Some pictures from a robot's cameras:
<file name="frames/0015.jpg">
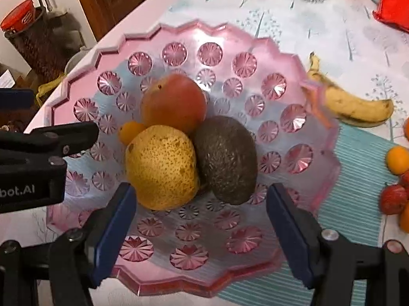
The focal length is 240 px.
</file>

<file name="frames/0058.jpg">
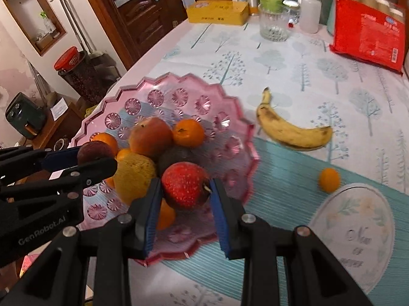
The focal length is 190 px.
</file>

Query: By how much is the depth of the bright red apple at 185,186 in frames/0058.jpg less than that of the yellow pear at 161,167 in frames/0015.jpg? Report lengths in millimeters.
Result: 64 millimeters
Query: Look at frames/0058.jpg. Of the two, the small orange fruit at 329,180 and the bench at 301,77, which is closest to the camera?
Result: the small orange fruit
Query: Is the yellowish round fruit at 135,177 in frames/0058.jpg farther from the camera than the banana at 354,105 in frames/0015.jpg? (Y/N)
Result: N
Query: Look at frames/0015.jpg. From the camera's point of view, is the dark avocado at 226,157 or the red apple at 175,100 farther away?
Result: the red apple
